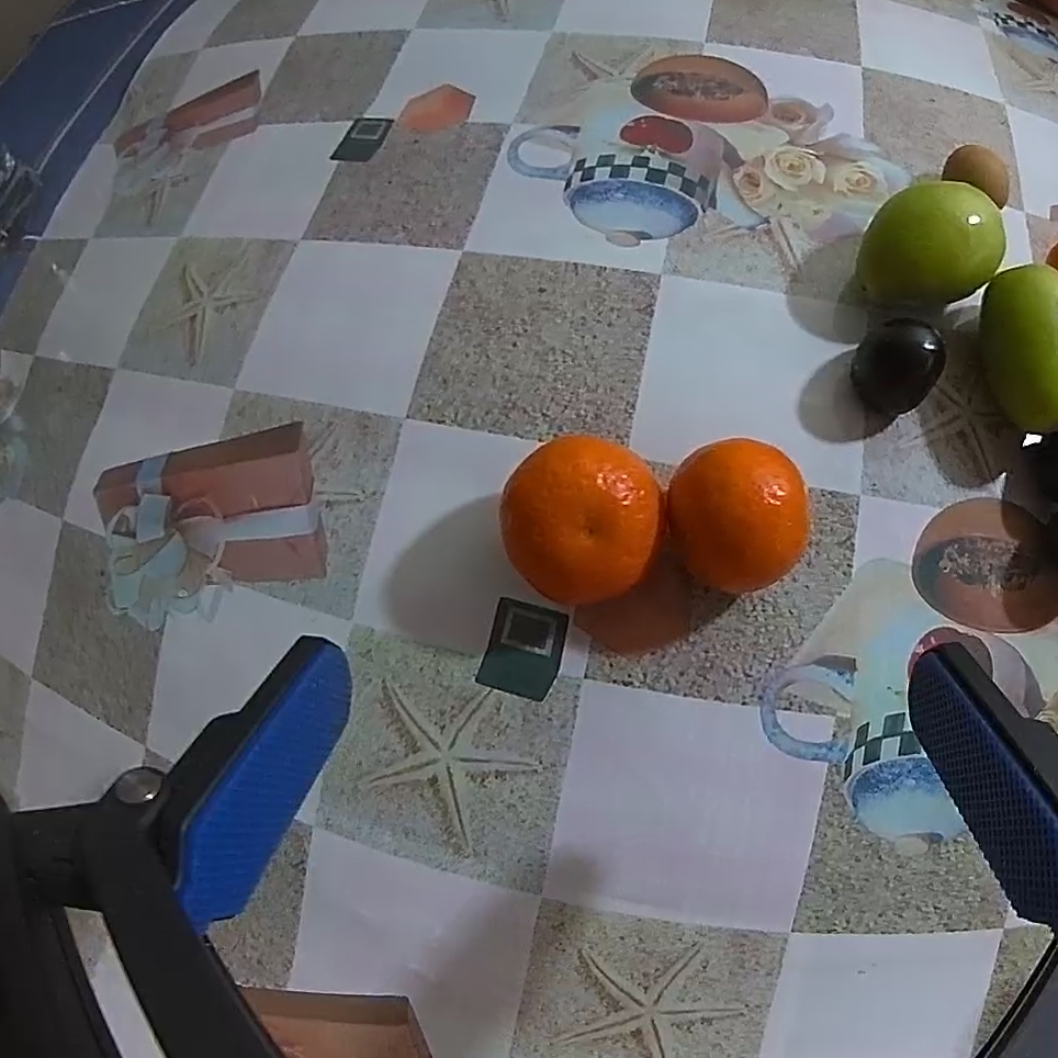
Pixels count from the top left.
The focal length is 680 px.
> In which horizontal direction must the smaller orange fruit located at (736, 496) be translated to be centred in the frame?
left
> Identify the direction, left or right, in which the brown fruit located at (969, 165) must move to be horizontally centred in the picture.
left
> Starting from the smaller orange fruit located at (736, 496), which way in the image do you go to reach the brown fruit located at (969, 165): up or down?
up
> Is the smaller orange fruit located at (736, 496) broader than 20 mm? Answer yes or no.
yes
